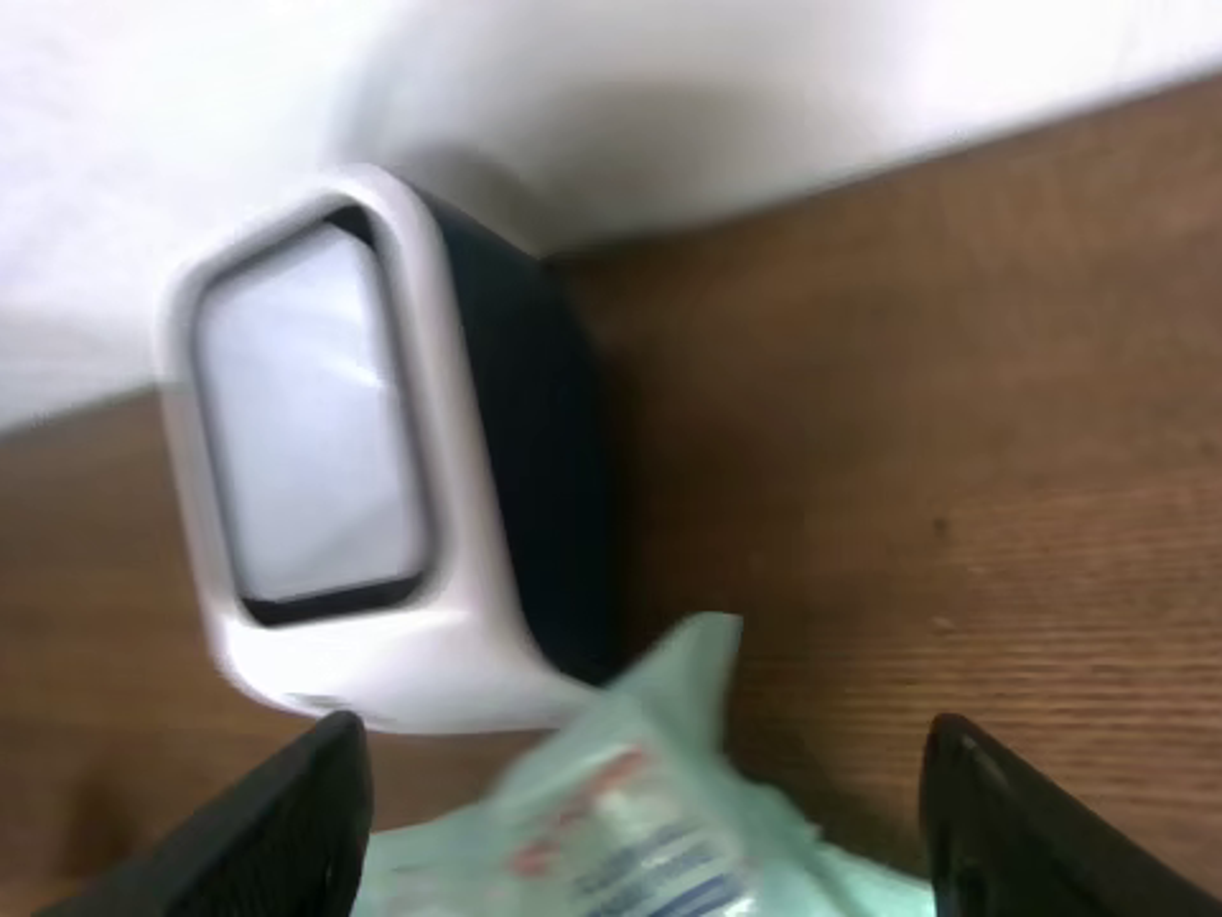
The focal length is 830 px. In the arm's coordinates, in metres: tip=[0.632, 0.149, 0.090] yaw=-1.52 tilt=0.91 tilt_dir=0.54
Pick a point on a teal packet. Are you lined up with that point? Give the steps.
Teal packet: pixel (678, 852)
Where the gripper would land if it went straight down: (870, 756)
Gap right in the image ≈ -0.029 m
Gap up in the image ≈ -0.017 m
Image right, in the arm's axes = (cos(yaw), sin(yaw)) = (cos(-1.52), sin(-1.52)) = (0.051, -0.999)
Image up, in the arm's axes = (-sin(yaw), cos(yaw)) = (0.999, 0.051)
Move = gap right × image right + gap up × image up = -0.029 × (0.051, -0.999) + (-0.017) × (0.999, 0.051) = (-0.018, 0.028) m
Goal = tip + move = (0.632, 0.149) + (-0.018, 0.028) = (0.614, 0.177) m
Distance to move = √((-0.018)² + 0.028²) = 0.033 m
Lined up (within 0.02 m)? 0.033 ≥ 0.02, so no
